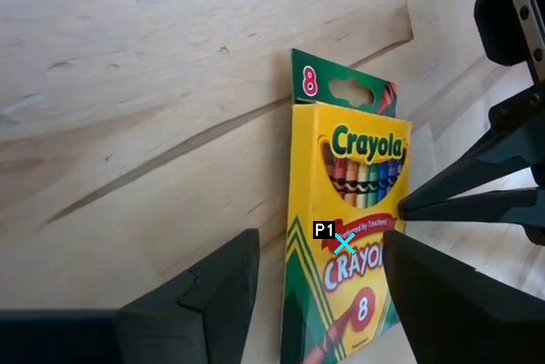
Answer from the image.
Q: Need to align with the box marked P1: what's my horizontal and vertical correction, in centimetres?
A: 1.0 centimetres right, 0.8 centimetres down
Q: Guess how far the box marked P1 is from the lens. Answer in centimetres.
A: 12.5 centimetres
